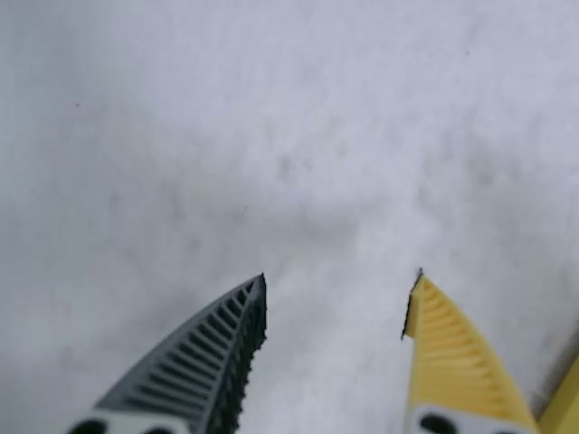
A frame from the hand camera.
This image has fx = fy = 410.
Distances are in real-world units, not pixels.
(1) Report the point-to-point distance between pixel [100, 47] and pixel [411, 82].
Solution: Approximately 114 millimeters
(2) Let me know the depth of pixel [100, 47].
Solution: Approximately 149 millimeters
(3) what is distance of pixel [156, 278] to the camera
Solution: Approximately 145 millimeters
(4) Depth ordering question: pixel [91, 298] in front of pixel [498, 418] relative to the camera?
Solution: No
